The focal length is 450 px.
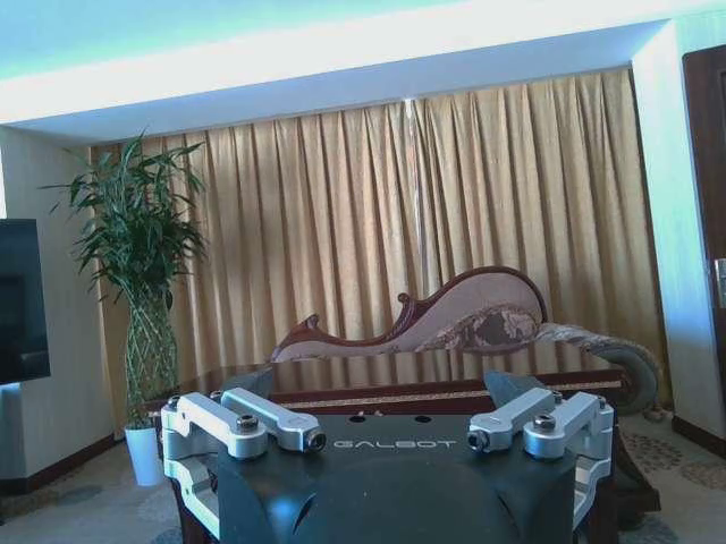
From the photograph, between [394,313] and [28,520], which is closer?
[28,520]

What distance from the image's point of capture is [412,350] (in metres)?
2.58

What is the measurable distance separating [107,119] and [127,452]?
2.34 m

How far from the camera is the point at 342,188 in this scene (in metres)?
3.30

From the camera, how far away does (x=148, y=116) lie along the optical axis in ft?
9.45

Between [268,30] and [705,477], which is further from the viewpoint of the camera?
[268,30]

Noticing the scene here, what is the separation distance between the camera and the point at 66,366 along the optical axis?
3.09m

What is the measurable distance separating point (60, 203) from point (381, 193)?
7.641 feet

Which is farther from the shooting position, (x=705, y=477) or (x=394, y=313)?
(x=394, y=313)

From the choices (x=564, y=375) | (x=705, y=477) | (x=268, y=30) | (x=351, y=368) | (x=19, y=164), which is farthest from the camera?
(x=19, y=164)

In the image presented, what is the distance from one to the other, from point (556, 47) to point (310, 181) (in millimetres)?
1802

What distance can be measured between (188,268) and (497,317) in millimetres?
2329

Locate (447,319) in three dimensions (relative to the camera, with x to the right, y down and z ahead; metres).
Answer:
(0.520, 0.256, 2.593)

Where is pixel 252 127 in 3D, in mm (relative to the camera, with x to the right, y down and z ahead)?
(-809, -1132, 3388)

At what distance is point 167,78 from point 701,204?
9.741ft

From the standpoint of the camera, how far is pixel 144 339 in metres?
2.71

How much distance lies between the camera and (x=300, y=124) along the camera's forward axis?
3.35m

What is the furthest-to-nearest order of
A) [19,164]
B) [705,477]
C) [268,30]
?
[19,164], [268,30], [705,477]

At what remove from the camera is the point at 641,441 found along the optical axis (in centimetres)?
251.9

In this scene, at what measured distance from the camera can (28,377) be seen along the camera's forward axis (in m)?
2.54

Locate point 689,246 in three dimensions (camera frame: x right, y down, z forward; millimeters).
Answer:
(1753, -153, 2336)

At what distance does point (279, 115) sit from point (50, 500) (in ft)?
9.49

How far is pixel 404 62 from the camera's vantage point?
248.1cm
